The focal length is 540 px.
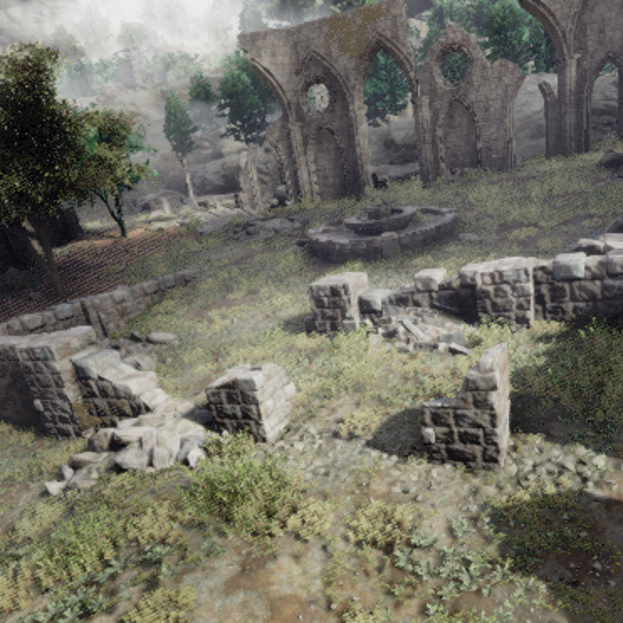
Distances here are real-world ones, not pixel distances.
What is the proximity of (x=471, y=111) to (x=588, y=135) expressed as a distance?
650cm

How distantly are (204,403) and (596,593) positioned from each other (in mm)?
9740

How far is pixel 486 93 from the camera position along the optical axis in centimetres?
3100

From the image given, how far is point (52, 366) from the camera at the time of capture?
42.8ft

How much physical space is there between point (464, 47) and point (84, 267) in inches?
935

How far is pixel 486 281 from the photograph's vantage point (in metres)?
12.9

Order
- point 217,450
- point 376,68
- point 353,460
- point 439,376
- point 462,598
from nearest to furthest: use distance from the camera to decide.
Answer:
1. point 462,598
2. point 353,460
3. point 217,450
4. point 439,376
5. point 376,68

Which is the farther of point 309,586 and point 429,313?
point 429,313

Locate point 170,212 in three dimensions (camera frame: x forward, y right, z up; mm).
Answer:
(52582, -12733, 8673)

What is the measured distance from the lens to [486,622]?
6.26m

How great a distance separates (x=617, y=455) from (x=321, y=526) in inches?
198

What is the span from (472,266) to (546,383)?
417cm

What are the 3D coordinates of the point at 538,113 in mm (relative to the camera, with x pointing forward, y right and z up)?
(41747, 17231, 14623)

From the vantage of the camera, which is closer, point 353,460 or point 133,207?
point 353,460

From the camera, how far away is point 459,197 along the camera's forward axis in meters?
26.3

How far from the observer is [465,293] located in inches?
534

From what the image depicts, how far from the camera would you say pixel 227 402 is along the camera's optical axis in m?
11.0

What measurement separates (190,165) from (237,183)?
1360 cm

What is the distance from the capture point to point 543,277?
41.4ft

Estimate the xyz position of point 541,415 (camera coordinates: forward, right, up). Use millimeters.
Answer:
(9728, 4393, -1995)

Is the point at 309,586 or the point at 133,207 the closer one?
the point at 309,586

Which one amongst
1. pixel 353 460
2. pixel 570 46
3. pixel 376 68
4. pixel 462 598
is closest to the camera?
pixel 462 598

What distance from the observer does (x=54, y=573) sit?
7501mm
